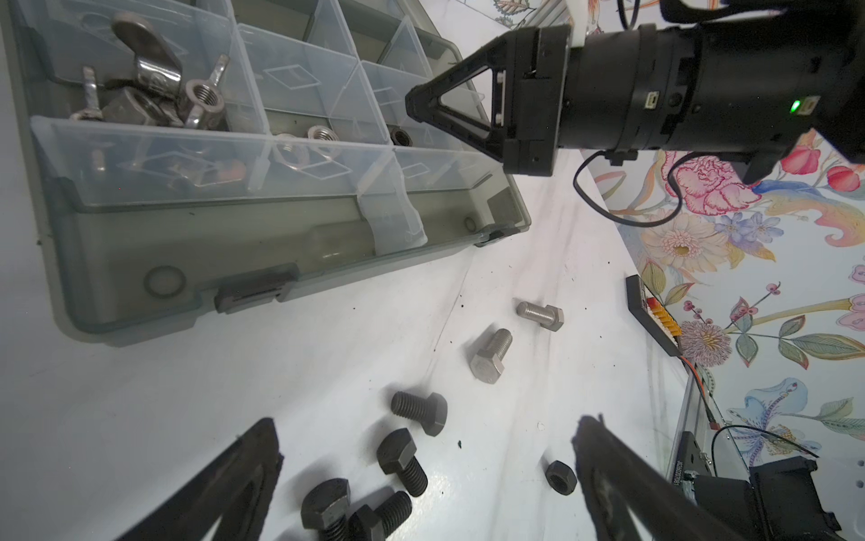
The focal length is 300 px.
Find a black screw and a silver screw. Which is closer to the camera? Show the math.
Black screw: pixel (410, 406), depth: about 19.3 cm
Silver screw: pixel (548, 316), depth: about 31.3 cm
Depths: 19.3 < 31.3
Answer: black screw
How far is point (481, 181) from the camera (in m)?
0.317
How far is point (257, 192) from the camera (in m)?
0.180
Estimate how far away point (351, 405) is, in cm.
18.4
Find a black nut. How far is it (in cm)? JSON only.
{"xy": [560, 474], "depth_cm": 25.5}
